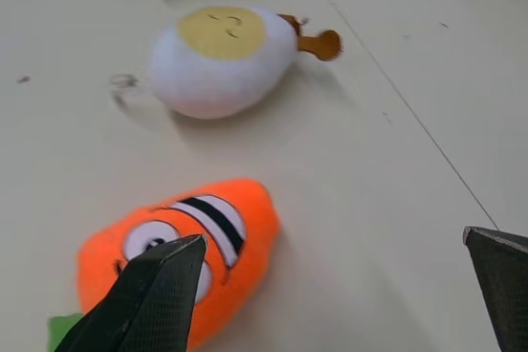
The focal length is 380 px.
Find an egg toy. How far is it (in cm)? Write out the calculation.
Pixel: (215, 62)
Opposite edges: (213, 7), (264, 96)
Apparent span = sqrt((264 - 213)^2 + (96 - 7)^2) = 103 px
Physical span ≈ 5.9 cm
Distance = focal length * physical span / apparent span = 380 * 5.9 / 103 = 21.8 cm
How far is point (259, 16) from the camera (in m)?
0.225
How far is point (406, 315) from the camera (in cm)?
20.1
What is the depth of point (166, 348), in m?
0.075
